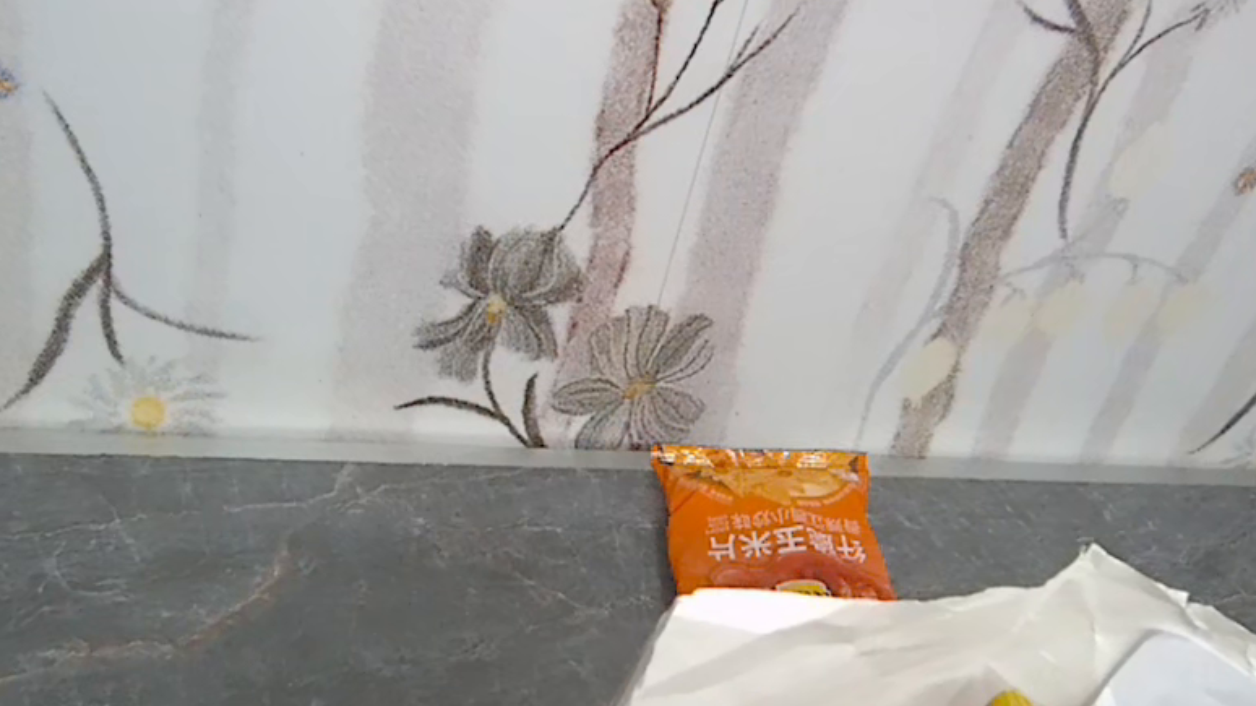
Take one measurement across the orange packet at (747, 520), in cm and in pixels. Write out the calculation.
True span ≈ 11.2 cm
Endpoints: (670, 519), (870, 524)
Span in the image = sqrt((870 - 670)^2 + (524 - 519)^2) = 200 px
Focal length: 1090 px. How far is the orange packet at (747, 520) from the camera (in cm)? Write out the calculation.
Distance = focal length * true span / span in the image = 1090 * 11.2 / 200 = 61.0 cm
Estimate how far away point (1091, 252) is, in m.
0.702
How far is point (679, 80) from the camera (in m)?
0.568
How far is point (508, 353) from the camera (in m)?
0.641
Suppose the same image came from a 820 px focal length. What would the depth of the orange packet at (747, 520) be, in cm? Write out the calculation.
Distance = focal length * true span / span in the image = 820 * 11.2 / 200 = 45.9 cm
